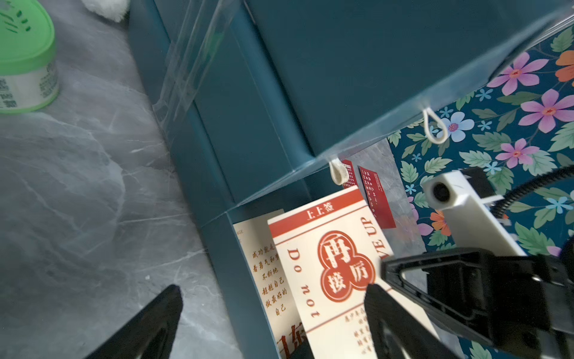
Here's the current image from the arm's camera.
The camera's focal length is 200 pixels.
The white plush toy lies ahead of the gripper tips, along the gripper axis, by 164mm.
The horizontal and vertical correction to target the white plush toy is 148mm left and 134mm up.
